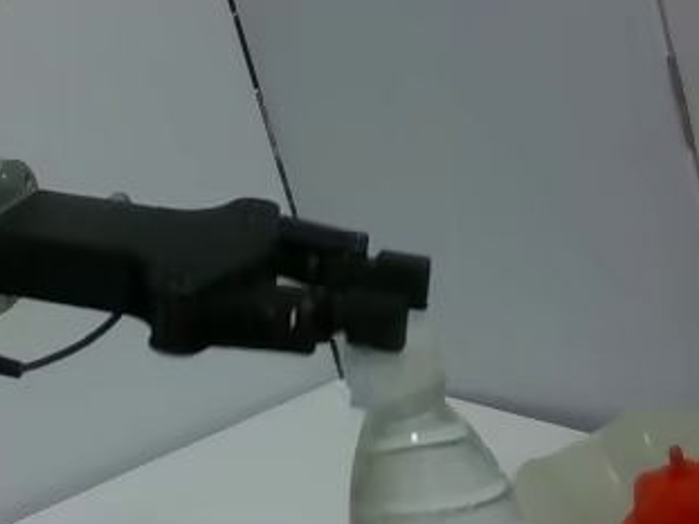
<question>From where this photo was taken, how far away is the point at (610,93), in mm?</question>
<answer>713 millimeters.</answer>
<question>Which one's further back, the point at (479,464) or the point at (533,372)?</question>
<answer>The point at (533,372).</answer>
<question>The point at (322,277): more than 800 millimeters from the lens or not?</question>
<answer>Nope.</answer>
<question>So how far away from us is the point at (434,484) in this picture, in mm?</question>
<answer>439 millimeters.</answer>
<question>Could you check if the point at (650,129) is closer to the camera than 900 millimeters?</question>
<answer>Yep.</answer>
